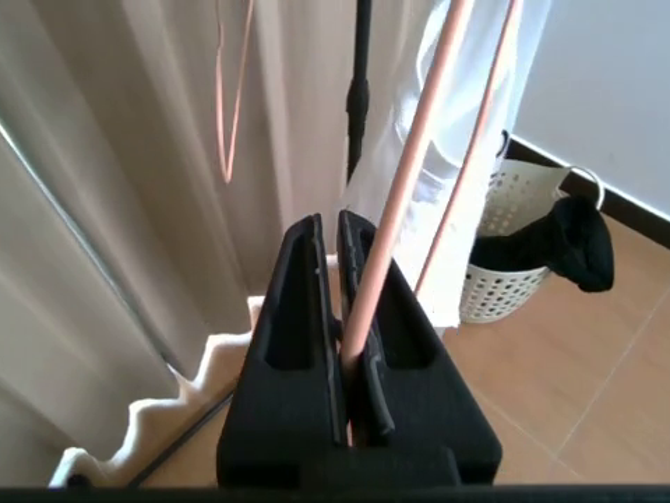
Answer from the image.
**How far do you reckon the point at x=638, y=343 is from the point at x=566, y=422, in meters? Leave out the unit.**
0.34

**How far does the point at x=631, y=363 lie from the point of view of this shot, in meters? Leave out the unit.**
1.30

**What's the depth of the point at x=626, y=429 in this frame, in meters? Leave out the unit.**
1.19

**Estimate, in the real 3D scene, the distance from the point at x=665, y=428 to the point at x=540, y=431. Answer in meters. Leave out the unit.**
0.30

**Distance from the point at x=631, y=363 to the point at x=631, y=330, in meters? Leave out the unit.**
0.11

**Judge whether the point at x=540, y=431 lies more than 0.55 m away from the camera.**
Yes

